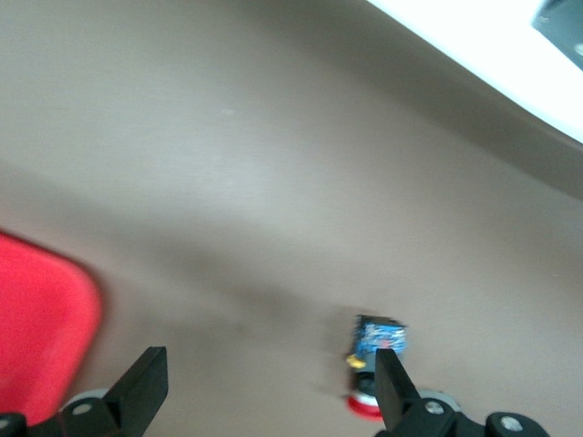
### Looking at this photo, what's the depth of the shallow red plastic tray located at (37, 309)?
25.5 cm

### Which sits closer to the camera, the spot at (219, 171) or the spot at (468, 231), in this frame?
The spot at (219, 171)

### the depth at the spot at (251, 258)?
28.5 cm

